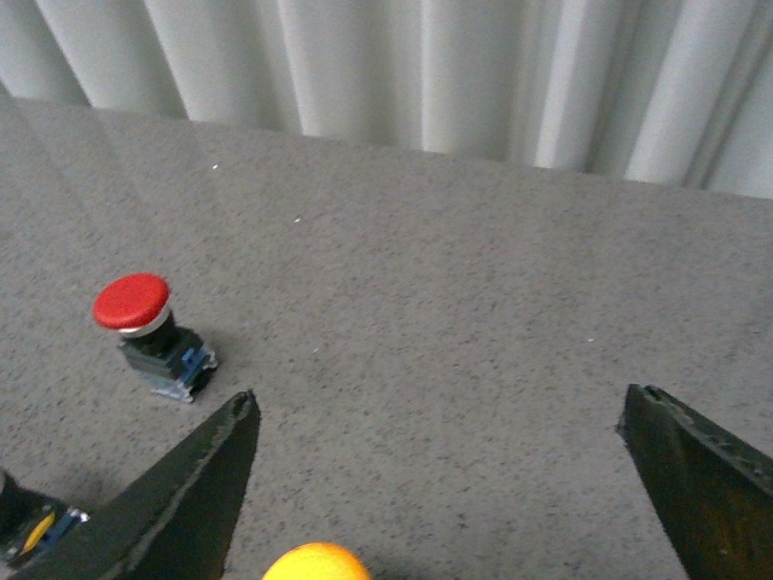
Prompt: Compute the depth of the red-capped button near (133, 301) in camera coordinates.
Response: 25.7 centimeters

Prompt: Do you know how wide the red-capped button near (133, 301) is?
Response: 3.8 centimeters

